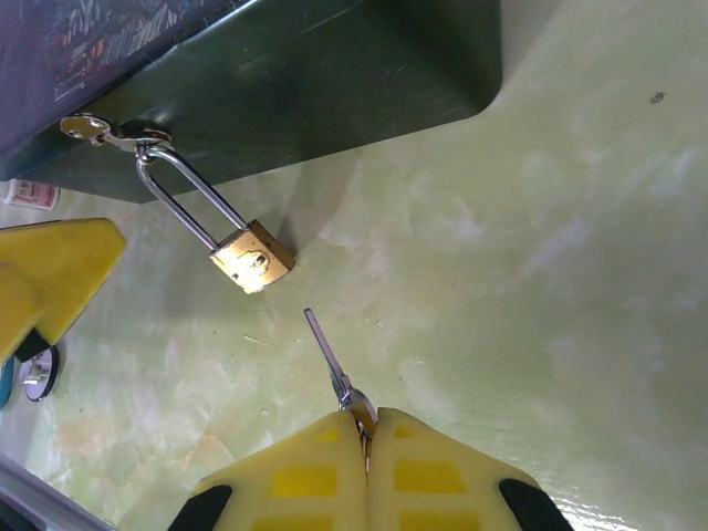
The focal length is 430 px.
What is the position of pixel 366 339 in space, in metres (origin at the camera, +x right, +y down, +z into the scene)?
(0.004, 0.028, 0.166)

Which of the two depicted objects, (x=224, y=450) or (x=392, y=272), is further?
(x=224, y=450)

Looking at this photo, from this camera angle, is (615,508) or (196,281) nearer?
(615,508)

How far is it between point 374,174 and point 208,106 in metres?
0.065

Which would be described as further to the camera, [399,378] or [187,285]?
[187,285]

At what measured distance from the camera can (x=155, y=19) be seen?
110mm

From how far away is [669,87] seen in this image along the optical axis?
11.5cm

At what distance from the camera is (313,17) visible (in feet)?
0.312

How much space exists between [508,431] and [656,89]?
4.21 inches

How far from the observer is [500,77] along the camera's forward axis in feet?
0.464

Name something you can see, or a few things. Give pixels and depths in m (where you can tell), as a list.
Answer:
- round grey disc (39, 373): 0.331 m
- table (476, 299): 0.142 m
- thin grey key (328, 356)

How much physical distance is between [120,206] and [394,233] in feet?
0.728

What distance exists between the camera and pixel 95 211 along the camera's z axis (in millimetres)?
316

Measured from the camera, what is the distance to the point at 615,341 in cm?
11.8

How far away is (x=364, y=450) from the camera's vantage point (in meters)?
0.074

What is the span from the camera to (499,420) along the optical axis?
0.134 m

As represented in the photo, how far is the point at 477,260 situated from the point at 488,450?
6.1cm

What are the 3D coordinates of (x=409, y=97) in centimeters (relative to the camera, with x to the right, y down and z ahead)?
(1.6, -5.2, 13.3)
